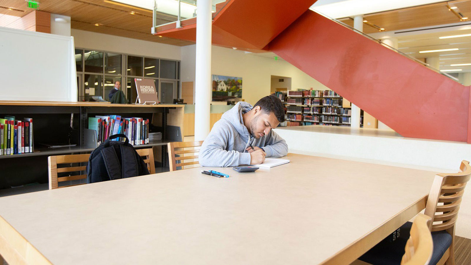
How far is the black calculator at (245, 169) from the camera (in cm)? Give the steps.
Opposite edges: (232, 169), (259, 168)
Physical size across the line of sight ≈ 14.2 cm
Size in pixels = √((259 − 232)² + (169 − 168)²) = 27 px
Focal length ≈ 340 px
Distance = focal length × physical size ÷ size in pixels = 340 × 14.2 ÷ 27 = 178.8 cm
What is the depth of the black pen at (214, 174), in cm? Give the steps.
Opposite edges: (202, 171), (224, 176)
Physical size across the line of sight ≈ 11.6 cm
Size in pixels = √((224 − 202)² + (176 − 171)²) = 23 px
Distance = focal length × physical size ÷ size in pixels = 340 × 11.6 ÷ 23 = 171.5 cm
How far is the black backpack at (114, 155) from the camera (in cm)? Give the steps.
Opposite edges: (86, 173), (150, 173)
Physical size across the line of sight ≈ 35.9 cm
Size in pixels = 150 − 86 = 64 px
Distance = focal length × physical size ÷ size in pixels = 340 × 35.9 ÷ 64 = 190.7 cm
